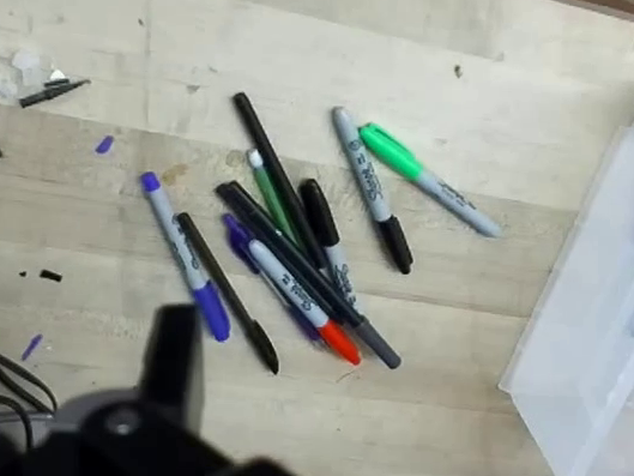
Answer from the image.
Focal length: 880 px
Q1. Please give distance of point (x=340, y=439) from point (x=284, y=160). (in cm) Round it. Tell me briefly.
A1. I'd say 25 cm.

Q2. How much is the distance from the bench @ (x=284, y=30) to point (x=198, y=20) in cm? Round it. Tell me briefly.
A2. roughly 5 cm

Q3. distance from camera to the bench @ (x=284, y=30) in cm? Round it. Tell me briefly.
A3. Estimated at 53 cm.

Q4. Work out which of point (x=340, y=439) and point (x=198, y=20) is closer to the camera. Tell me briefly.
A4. Point (x=198, y=20) is in front.

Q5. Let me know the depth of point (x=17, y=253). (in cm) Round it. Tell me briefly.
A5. I'd say 57 cm.

